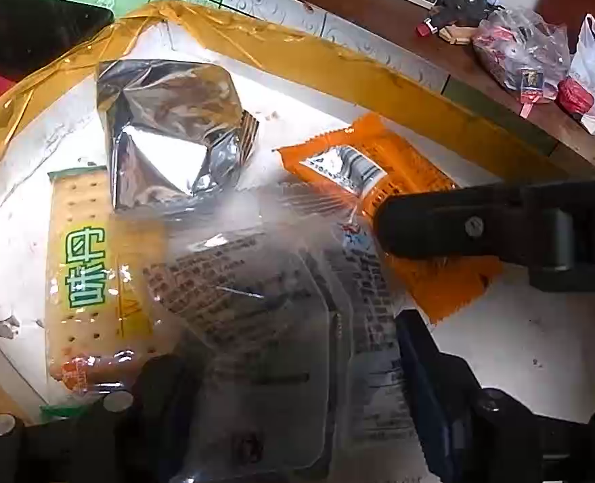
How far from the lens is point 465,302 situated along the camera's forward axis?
0.420 feet

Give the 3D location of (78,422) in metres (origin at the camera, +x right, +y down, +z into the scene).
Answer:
(-0.044, 0.037, 0.070)

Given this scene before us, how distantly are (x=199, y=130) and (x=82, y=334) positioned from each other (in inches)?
3.41

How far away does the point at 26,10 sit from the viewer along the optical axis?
22.7 centimetres

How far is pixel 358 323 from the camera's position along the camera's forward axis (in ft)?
0.326

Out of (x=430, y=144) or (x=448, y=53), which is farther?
(x=448, y=53)

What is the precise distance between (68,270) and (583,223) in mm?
151

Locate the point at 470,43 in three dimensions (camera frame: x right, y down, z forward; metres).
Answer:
(0.428, -0.484, 0.881)

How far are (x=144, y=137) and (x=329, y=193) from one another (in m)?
0.071

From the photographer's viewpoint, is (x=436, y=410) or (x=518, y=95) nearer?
(x=436, y=410)

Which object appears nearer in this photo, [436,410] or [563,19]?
[436,410]

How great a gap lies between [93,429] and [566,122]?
106.4cm

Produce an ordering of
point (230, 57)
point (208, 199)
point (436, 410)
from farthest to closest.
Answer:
point (230, 57), point (208, 199), point (436, 410)

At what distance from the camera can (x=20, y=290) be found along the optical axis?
0.147 metres

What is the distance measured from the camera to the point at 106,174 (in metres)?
0.155

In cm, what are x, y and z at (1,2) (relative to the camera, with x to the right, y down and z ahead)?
(-24.6, -18.8, 23.2)

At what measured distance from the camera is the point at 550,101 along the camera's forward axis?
82.4 centimetres

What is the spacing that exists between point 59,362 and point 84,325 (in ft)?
0.052

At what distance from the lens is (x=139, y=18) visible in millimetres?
186

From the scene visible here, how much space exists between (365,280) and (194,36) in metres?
0.169

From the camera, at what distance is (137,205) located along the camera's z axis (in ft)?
0.445

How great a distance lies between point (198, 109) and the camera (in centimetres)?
15.9

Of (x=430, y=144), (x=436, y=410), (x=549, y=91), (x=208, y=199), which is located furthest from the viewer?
(x=549, y=91)
